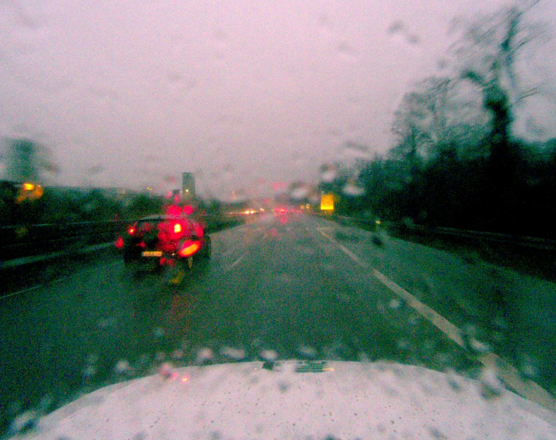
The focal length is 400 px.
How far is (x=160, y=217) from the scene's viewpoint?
29.9 feet

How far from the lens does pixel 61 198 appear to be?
34.6 feet

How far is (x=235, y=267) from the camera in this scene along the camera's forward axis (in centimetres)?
1108

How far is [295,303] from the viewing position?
665 cm

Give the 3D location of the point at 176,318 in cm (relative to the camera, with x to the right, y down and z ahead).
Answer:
(-145, 139, 591)

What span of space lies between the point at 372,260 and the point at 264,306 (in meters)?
5.69

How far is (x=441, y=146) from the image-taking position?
47451 mm

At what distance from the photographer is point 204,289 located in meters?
7.89

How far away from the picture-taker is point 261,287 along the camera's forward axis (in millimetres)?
7870

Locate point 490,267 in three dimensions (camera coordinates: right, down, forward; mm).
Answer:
(5528, 1210, 10306)

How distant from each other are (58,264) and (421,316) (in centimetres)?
914

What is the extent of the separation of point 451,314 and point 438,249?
9604 millimetres

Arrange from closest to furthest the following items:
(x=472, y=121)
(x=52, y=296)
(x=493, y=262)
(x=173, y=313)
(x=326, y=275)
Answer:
(x=173, y=313)
(x=52, y=296)
(x=326, y=275)
(x=493, y=262)
(x=472, y=121)

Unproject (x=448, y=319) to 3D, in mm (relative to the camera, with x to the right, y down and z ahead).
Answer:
(2354, 1340, 5510)

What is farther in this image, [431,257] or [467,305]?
[431,257]

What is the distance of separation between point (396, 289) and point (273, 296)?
7.60 feet

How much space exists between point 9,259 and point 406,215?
35.2 metres

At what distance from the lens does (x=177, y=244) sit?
9146mm

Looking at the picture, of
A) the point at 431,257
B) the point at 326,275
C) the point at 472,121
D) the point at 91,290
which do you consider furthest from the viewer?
the point at 472,121

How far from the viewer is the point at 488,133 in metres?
27.9

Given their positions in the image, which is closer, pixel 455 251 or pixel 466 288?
pixel 466 288

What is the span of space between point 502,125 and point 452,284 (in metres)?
23.9

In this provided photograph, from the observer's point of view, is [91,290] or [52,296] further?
[91,290]
